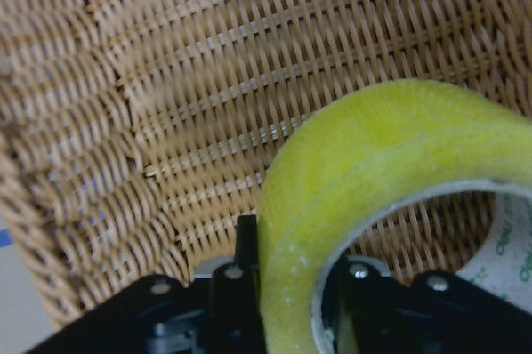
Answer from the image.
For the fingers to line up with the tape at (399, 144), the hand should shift twenty-five millimetres right.
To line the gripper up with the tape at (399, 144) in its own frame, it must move forty-eight millimetres up.
